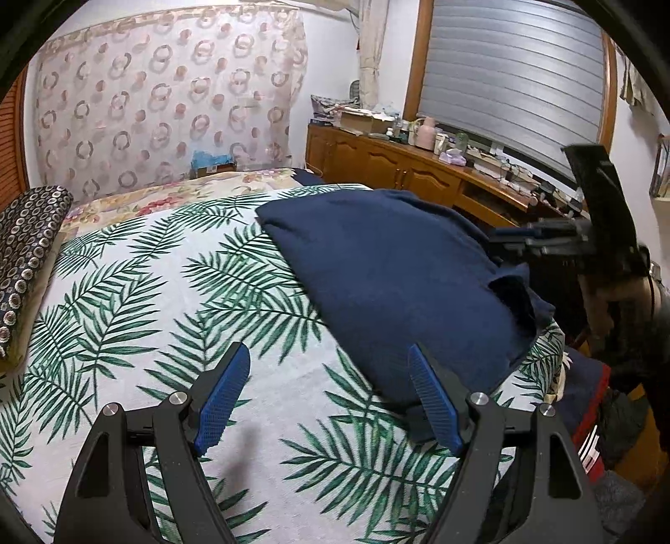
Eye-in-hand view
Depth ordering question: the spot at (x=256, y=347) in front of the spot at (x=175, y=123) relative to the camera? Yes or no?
yes
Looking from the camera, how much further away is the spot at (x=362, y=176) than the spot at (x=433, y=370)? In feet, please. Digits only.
5.2
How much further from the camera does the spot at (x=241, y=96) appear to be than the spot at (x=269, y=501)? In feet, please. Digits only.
4.6
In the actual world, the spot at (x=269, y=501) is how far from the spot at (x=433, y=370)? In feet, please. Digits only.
0.4
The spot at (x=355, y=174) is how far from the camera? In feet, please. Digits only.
5.7
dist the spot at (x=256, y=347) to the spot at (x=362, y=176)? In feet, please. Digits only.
5.6
